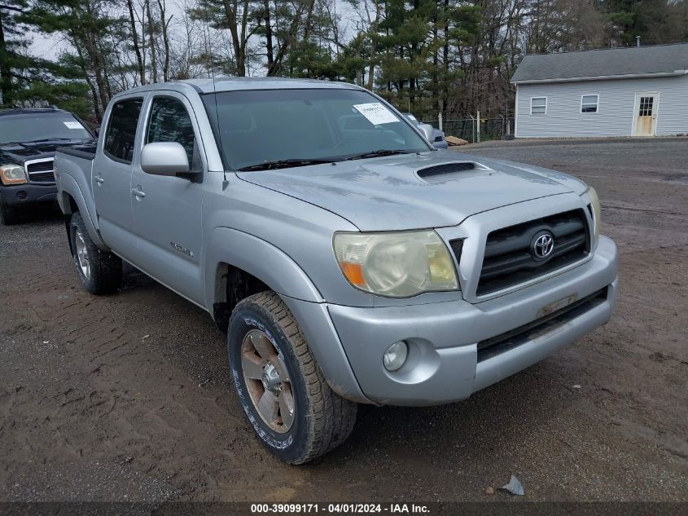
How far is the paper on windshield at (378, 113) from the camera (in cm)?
410.9
